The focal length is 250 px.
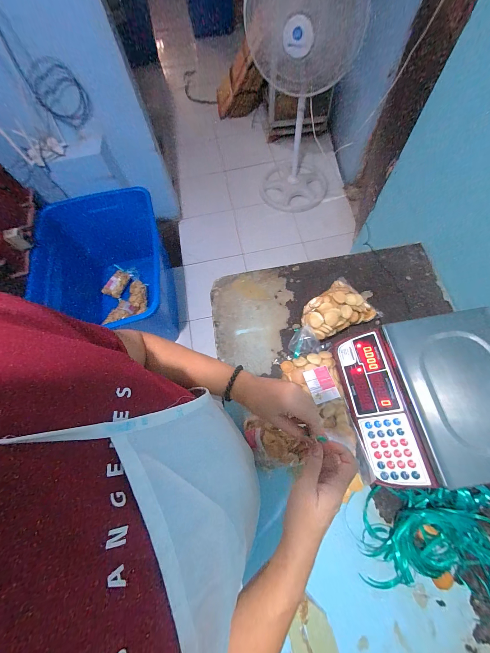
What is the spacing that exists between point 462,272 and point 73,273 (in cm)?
185.0

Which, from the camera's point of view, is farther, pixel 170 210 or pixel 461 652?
pixel 170 210

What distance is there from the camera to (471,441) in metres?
0.44

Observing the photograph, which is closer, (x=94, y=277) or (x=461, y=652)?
(x=461, y=652)

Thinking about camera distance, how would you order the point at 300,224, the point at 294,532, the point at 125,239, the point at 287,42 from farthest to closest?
1. the point at 300,224
2. the point at 125,239
3. the point at 287,42
4. the point at 294,532

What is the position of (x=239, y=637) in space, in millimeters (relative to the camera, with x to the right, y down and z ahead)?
(-5, 317, 253)

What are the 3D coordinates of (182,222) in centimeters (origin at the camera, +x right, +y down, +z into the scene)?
(-45.0, -74.7, 178.7)

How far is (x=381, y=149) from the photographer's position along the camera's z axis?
1.65 m

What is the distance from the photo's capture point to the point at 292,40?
104.4 centimetres

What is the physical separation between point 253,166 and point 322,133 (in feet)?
2.23

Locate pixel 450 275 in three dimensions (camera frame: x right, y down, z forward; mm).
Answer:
(671, -167, 813)

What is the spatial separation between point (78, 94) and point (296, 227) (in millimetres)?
1319

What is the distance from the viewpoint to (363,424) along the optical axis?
50.4 centimetres

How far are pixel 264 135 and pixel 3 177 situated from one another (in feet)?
5.90

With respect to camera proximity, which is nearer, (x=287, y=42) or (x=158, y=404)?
(x=158, y=404)

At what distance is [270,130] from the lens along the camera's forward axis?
1.98 m

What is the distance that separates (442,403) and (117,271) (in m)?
1.66

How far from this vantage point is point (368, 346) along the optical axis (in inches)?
21.01

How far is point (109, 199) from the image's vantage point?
134.2cm

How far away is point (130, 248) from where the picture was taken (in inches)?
60.40

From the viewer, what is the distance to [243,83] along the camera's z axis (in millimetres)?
1834

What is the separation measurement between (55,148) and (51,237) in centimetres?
44.6

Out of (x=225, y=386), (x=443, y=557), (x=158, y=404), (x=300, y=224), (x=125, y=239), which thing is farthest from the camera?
(x=300, y=224)
